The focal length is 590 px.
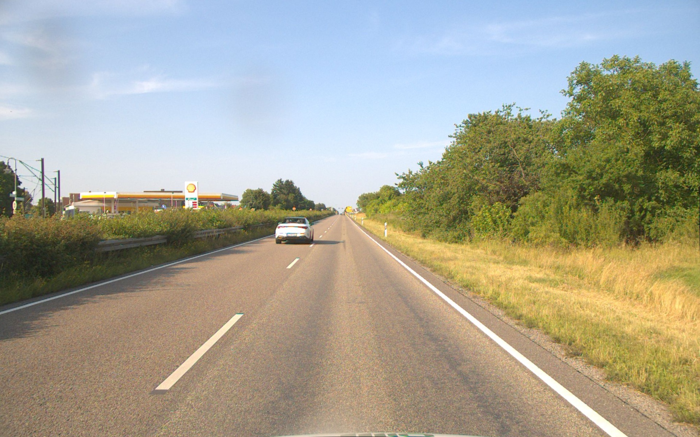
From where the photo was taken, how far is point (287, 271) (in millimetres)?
16143

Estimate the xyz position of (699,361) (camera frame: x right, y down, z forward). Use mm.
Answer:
(3798, 1545, 6507)

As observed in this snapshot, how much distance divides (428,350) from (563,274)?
12607mm

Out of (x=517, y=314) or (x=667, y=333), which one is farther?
(x=517, y=314)

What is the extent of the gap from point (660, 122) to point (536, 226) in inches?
394

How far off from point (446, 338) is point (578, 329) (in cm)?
199

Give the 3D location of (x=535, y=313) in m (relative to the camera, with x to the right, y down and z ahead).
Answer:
(2.86, 1.49, 9.37)

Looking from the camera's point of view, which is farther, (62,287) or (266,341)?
(62,287)

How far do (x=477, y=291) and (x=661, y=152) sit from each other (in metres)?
29.8

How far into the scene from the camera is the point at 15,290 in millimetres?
10517

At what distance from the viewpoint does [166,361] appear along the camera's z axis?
20.2ft

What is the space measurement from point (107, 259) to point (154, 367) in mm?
11393

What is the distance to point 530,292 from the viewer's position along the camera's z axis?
38.5 feet

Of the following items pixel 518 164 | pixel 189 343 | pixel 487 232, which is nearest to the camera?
pixel 189 343

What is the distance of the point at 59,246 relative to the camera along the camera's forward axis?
39.8 feet

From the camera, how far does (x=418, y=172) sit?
165 ft

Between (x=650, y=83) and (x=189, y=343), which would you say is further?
(x=650, y=83)

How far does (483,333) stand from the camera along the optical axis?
783 cm

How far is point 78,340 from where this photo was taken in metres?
7.13

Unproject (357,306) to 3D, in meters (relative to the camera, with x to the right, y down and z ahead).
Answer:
(0.02, 1.48, 9.94)

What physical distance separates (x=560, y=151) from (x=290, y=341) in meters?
33.9

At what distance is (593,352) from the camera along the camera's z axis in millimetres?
6793

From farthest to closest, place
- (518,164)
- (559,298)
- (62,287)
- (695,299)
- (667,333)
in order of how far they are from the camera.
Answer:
(518,164)
(695,299)
(62,287)
(559,298)
(667,333)
